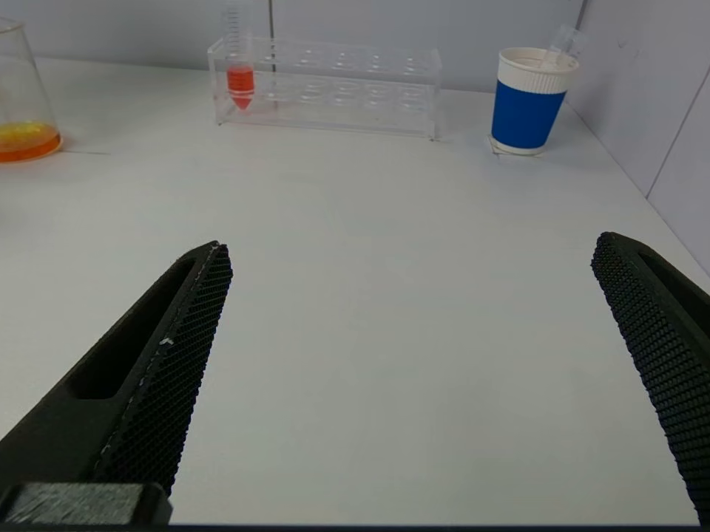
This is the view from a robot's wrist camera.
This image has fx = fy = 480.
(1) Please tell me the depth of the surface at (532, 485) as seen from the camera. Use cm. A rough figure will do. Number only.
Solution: 22
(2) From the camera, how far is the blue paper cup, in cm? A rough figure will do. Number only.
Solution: 46
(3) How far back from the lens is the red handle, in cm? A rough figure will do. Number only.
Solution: can't see any red handle
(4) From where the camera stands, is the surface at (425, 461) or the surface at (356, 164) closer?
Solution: surface at (425, 461)
